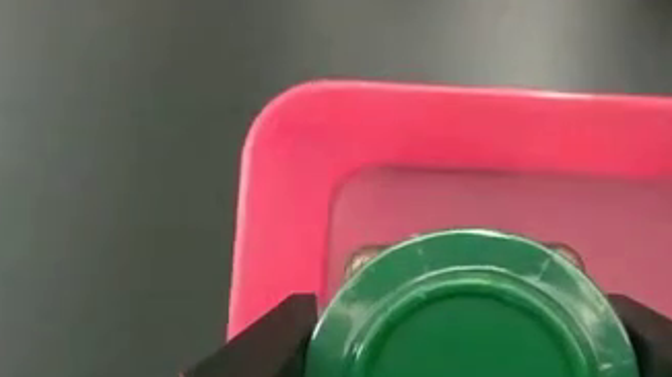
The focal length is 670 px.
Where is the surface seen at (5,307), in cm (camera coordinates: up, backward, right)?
(-4.2, -24.2, -11.4)

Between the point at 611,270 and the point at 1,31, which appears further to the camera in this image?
the point at 1,31

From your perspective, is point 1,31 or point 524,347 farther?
point 1,31

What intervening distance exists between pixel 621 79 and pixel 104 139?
0.583ft

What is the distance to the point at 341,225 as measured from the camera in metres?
0.222

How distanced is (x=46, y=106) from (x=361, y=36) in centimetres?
11.5

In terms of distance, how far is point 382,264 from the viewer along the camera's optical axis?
86mm

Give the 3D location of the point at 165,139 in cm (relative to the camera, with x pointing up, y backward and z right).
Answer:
(1.7, -23.8, -5.8)

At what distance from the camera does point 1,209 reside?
246mm

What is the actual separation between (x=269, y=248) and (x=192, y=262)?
2.64 inches

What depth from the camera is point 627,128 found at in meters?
0.161

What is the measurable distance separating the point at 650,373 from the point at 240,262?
3.82 inches

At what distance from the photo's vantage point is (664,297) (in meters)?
0.202

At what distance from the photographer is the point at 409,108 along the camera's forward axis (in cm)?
16.5

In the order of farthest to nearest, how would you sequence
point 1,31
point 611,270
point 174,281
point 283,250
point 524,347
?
point 1,31
point 174,281
point 611,270
point 283,250
point 524,347

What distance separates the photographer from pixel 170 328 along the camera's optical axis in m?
0.231

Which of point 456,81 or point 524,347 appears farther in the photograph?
point 456,81

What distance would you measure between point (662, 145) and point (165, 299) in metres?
0.164

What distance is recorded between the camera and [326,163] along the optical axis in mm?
210

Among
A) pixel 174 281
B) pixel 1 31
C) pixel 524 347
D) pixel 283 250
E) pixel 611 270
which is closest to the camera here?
pixel 524 347

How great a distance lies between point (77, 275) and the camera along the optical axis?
0.238 meters

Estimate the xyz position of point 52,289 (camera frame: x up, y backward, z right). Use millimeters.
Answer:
(-35, -239, -97)

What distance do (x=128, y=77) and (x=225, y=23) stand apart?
0.128 ft
